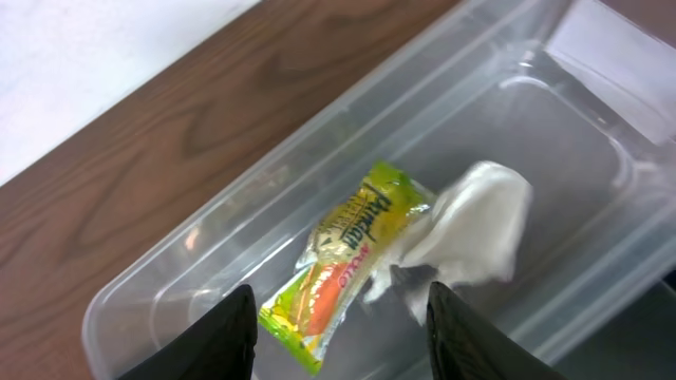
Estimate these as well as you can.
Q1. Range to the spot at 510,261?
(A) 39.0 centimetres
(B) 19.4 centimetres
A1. B

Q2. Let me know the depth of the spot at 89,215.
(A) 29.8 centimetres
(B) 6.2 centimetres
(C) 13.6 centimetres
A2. A

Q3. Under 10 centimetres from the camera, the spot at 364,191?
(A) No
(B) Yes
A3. A

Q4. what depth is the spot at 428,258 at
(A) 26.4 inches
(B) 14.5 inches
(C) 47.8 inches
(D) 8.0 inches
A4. D

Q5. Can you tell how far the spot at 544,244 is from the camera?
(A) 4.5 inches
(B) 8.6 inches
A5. B

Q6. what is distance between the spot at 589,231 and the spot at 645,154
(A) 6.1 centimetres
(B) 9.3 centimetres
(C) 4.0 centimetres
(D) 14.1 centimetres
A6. A

